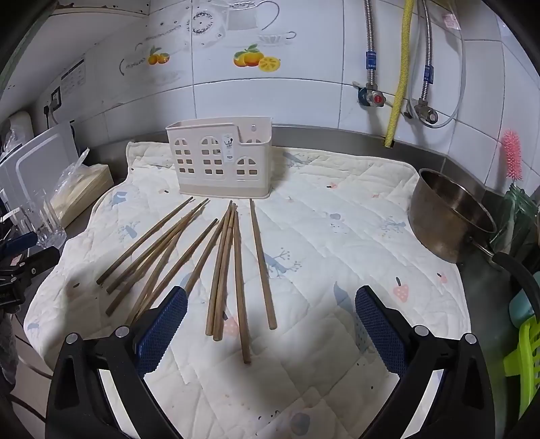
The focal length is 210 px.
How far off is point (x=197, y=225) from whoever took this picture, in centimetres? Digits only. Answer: 32.3
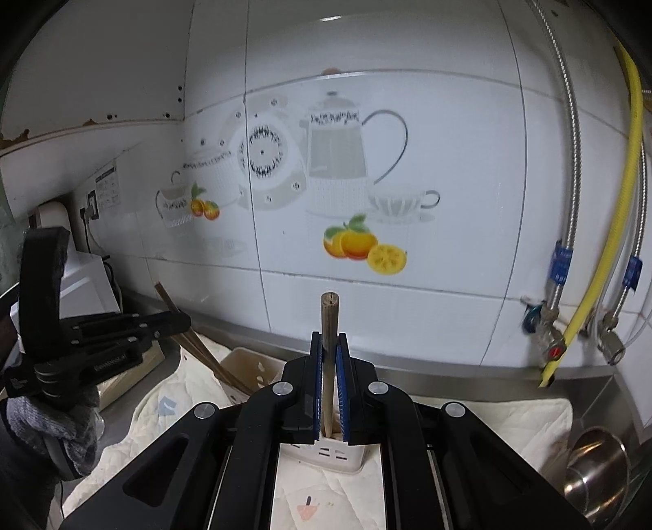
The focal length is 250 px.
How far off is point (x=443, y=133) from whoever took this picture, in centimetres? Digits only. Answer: 20.3
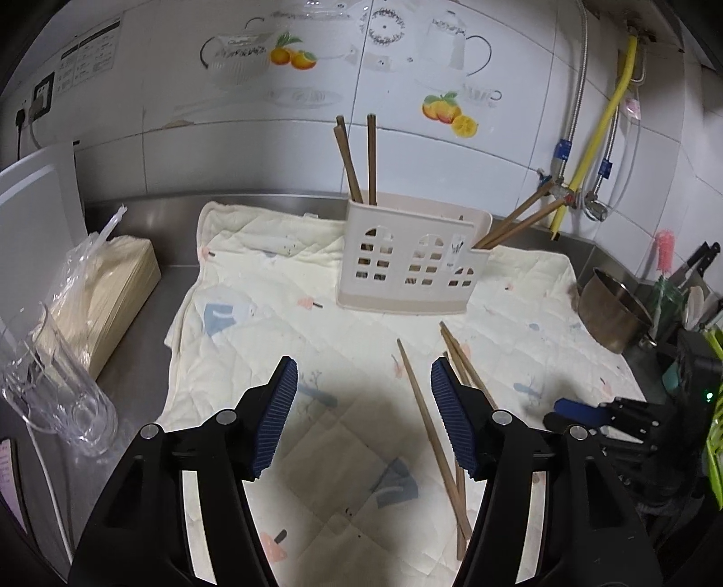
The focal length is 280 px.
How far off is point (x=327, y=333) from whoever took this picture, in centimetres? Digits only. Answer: 32.1
